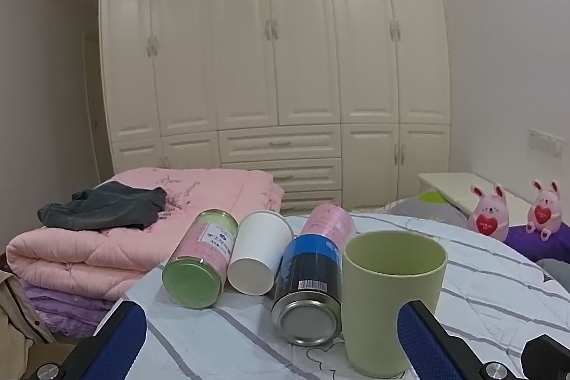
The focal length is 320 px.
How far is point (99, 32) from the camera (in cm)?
179.7
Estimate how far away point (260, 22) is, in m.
1.777
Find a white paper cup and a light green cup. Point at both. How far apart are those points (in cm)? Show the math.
White paper cup: pixel (266, 233), depth ~ 37.0 cm
Light green cup: pixel (387, 259), depth ~ 25.3 cm
Offset in the image plane ~ 10.3 cm
Depth offset = 37.0 - 25.3 = 11.7 cm
Total distance = sqrt(offset in the image plane**2 + depth offset**2) = sqrt(10.3**2 + 11.7**2) = 15.6 cm
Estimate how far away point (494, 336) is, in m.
0.237
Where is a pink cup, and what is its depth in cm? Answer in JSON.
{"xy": [329, 221], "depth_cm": 39.1}
